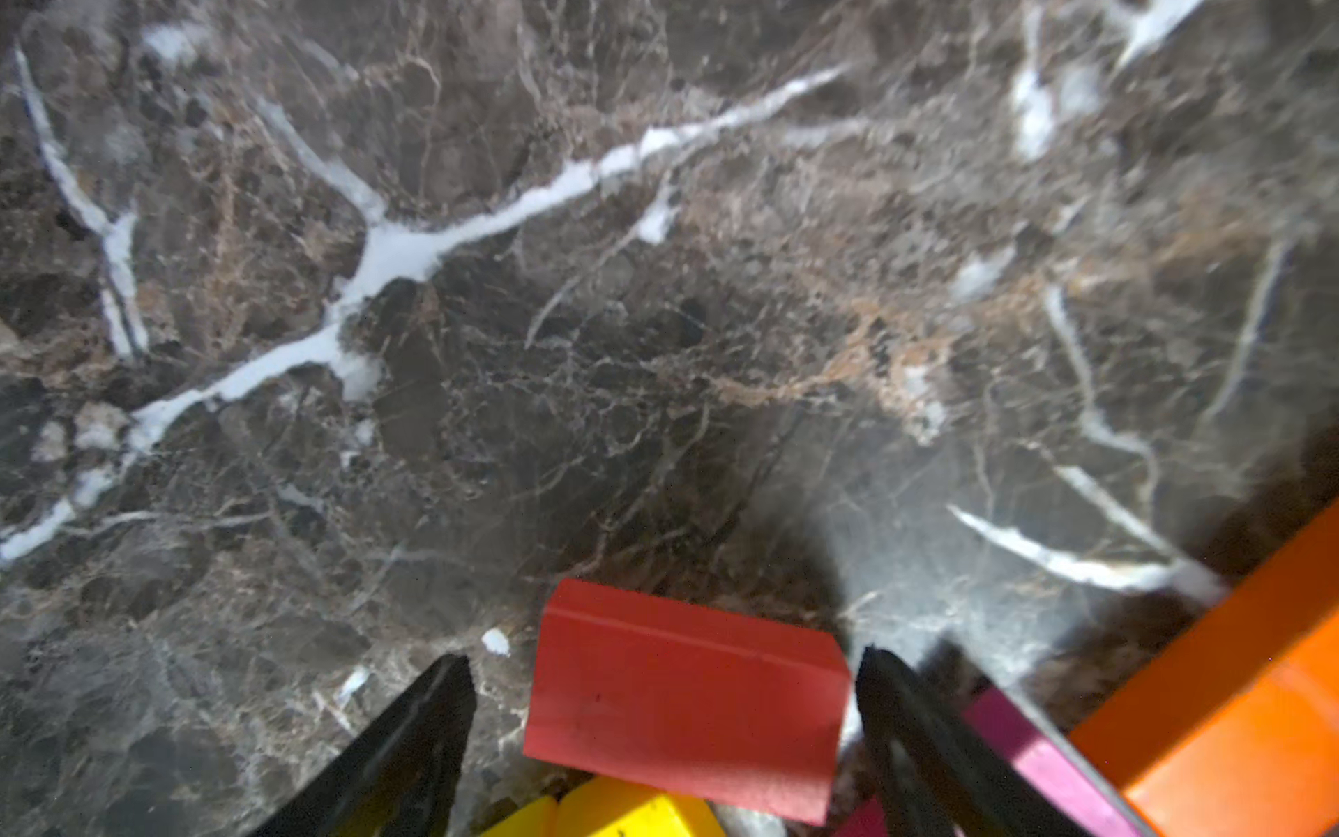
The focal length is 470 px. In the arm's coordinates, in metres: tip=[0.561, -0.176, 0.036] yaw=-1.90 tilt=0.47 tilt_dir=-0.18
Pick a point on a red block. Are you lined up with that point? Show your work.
Red block: at (685, 699)
Where the gripper would land: (658, 671)
Offset right in the picture ≈ 0.006 m
Offset up in the picture ≈ -0.003 m
Picture right, in the arm's axes = (cos(yaw), sin(yaw)) = (cos(-1.90), sin(-1.90)) = (-0.323, -0.946)
Picture up, in the arm's axes = (-sin(yaw), cos(yaw)) = (0.946, -0.323)
Move = offset right × picture right + offset up × picture up = 0.006 × (-0.323, -0.946) + (-0.003) × (0.946, -0.323) = (-0.005, -0.005) m
Goal = tip + move = (0.561, -0.176) + (-0.005, -0.005) = (0.556, -0.181) m
Distance to move = √((-0.005)² + (-0.005)²) = 0.007 m
Lined up (within 0.02 m)? 0.007 < 0.02, so yes
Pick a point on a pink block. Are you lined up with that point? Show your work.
Pink block: at (1029, 752)
Where the gripper would land: (658, 671)
Offset right in the picture ≈ 0.069 m
Offset up in the picture ≈ -0.009 m
Picture right, in the arm's axes = (cos(yaw), sin(yaw)) = (cos(-1.90), sin(-1.90)) = (-0.323, -0.946)
Picture up, in the arm's axes = (-sin(yaw), cos(yaw)) = (0.946, -0.323)
Move = offset right × picture right + offset up × picture up = 0.069 × (-0.323, -0.946) + (-0.009) × (0.946, -0.323) = (-0.031, -0.062) m
Goal = tip + move = (0.561, -0.176) + (-0.031, -0.062) = (0.530, -0.238) m
Distance to move = √((-0.031)² + (-0.062)²) = 0.069 m
Lined up (within 0.02 m)? 0.069 ≥ 0.02, so no
